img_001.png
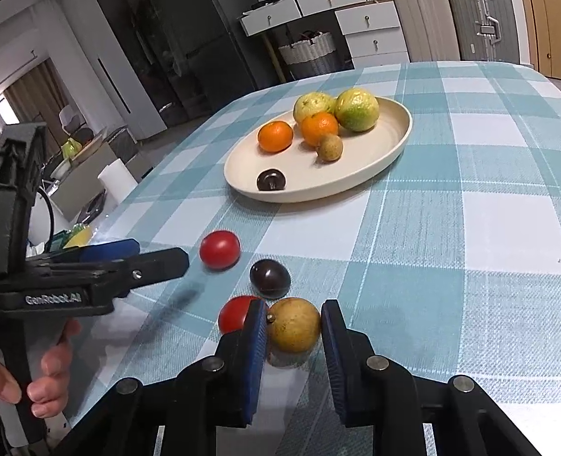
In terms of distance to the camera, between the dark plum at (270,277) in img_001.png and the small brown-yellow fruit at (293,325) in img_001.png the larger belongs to the dark plum.
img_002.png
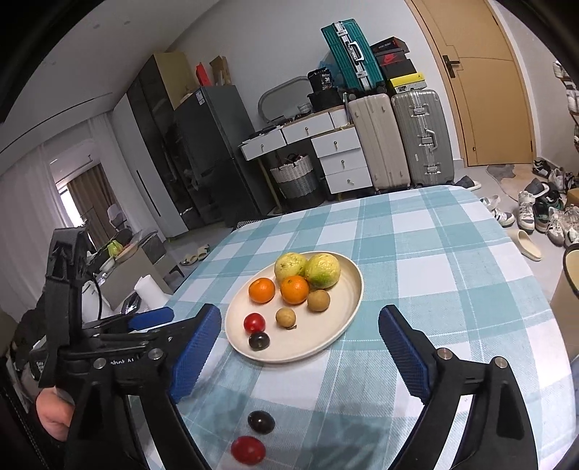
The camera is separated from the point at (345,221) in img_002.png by 19 inches.
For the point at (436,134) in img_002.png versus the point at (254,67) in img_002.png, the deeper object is the point at (254,67) in img_002.png.
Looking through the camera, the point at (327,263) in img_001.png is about 7 inches away.
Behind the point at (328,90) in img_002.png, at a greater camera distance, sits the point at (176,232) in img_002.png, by 63 inches.
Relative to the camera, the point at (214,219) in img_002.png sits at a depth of 99 inches.
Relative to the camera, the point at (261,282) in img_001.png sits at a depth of 7 inches.
